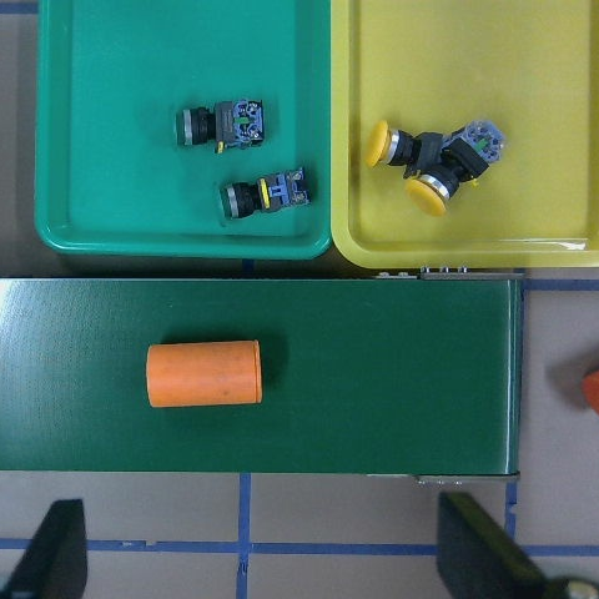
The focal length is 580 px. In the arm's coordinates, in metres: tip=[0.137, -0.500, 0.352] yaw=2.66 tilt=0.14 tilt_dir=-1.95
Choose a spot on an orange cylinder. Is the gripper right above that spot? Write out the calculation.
Orange cylinder: pixel (219, 373)
Going straight down, the gripper lands at: (238, 389)
Gap right in the picture ≈ -0.014 m
Gap up in the picture ≈ 0.011 m
Picture right, in the arm's axes = (cos(yaw), sin(yaw)) = (cos(2.66), sin(2.66)) = (-0.886, 0.463)
Picture up, in the arm's axes = (-sin(yaw), cos(yaw)) = (-0.463, -0.886)
Move = gap right * picture right + gap up * picture up = -0.014 * (-0.886, 0.463) + 0.011 * (-0.463, -0.886) = (0.007, -0.016) m
Goal = tip + move = (0.137, -0.500) + (0.007, -0.016) = (0.144, -0.516) m
Length of the move = sqrt(0.007^2 + (-0.016)^2) = 0.017 m
Lined up (within 0.02 m)? 0.017 < 0.02, so yes
